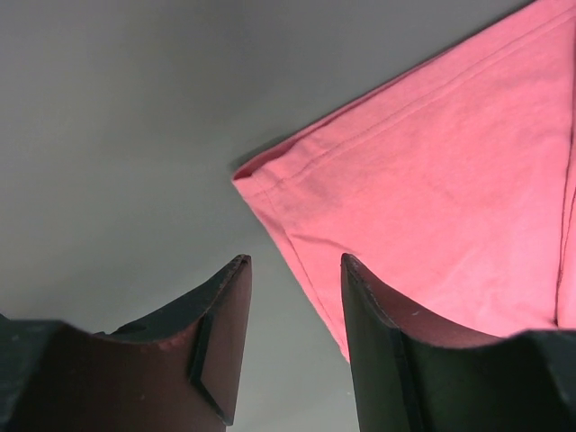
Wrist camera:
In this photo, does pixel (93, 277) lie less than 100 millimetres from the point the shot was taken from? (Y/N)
N
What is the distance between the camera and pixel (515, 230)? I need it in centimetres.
26.4 centimetres
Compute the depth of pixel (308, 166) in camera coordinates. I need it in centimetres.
19.6 centimetres
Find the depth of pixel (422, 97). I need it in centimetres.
19.5 centimetres
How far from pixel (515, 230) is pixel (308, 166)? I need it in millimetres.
178 millimetres
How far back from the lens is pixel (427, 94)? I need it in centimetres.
19.5 centimetres
